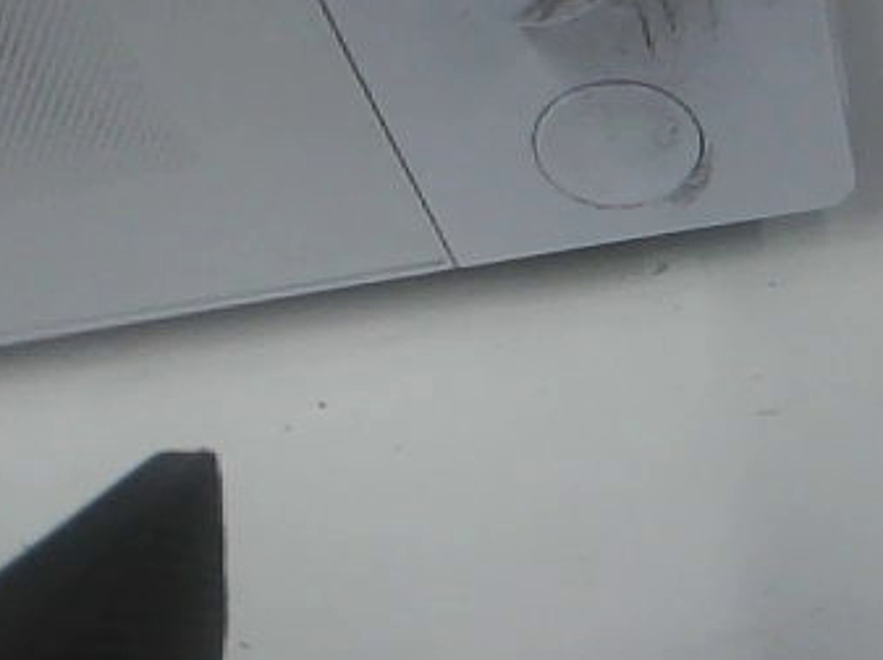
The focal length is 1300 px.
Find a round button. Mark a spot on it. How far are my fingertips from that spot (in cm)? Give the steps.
Where the fingertips would meet: pixel (601, 540), depth: about 12.0 cm
Round button: pixel (619, 145), depth: about 27.2 cm
Ahead = object depth - fingertip depth = 27.2 - 12.0 = 15.2 cm
Right of the fingertips: about 0.4 cm
Down from the fingertips: about -4.3 cm
Distance = sqrt(ahead^2 + right^2 + down^2) = sqrt(15.2^2 + 0.4^2 + (-4.3)^2) = 15.8 cm
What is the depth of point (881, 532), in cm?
24.3
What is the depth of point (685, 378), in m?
0.282
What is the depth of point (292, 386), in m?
0.315
